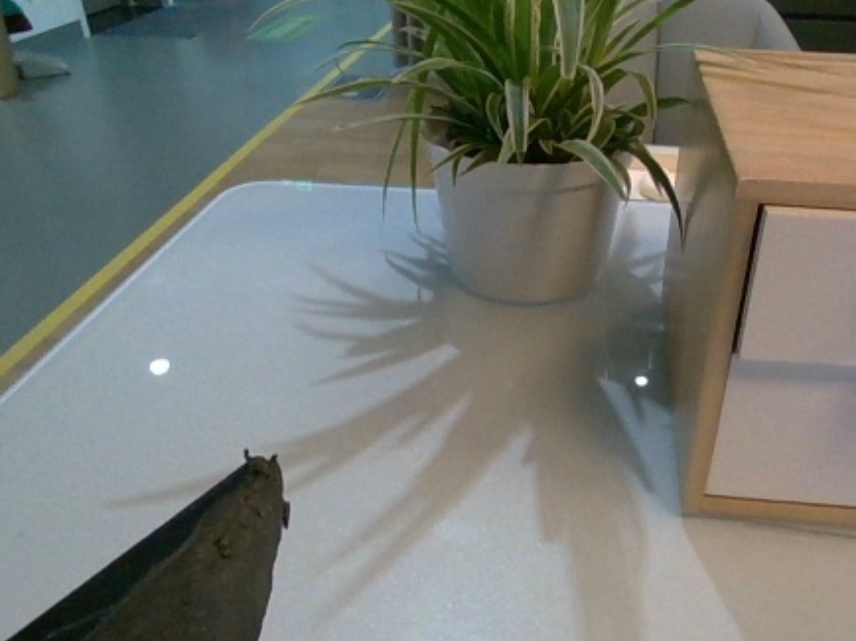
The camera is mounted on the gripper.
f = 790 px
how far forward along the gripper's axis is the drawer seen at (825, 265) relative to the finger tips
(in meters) Still 0.24m.
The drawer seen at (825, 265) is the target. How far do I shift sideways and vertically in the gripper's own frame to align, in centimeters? Move the gripper 12cm right and 8cm down.
